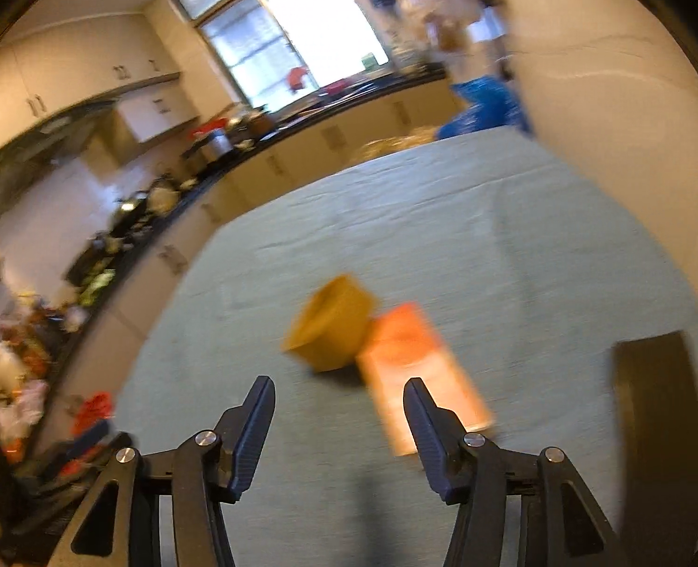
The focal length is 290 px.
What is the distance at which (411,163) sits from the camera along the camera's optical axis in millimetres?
450

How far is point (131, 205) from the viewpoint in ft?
3.712

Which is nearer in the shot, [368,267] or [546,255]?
[546,255]

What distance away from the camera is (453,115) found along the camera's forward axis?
4.150 ft

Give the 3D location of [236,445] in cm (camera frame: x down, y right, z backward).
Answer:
(4.6, -3.2, -6.8)

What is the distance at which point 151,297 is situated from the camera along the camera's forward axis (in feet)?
3.209

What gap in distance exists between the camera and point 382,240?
314mm

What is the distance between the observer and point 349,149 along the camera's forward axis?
1473 millimetres

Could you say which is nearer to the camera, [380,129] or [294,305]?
[294,305]

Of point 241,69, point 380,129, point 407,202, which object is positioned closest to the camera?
point 407,202

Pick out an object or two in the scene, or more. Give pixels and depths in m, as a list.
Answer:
- carton [420,370]: 0.157 m
- tub [331,323]: 0.173 m

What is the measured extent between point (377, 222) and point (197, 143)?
166.9 cm

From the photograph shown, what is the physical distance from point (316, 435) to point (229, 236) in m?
0.498

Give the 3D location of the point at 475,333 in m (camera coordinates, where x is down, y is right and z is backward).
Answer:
(0.033, 0.088, -0.183)

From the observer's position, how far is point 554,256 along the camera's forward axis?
0.197 meters

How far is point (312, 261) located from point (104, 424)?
11.54 inches

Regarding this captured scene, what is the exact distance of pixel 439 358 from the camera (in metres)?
0.158

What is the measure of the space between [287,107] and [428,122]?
3.543 ft
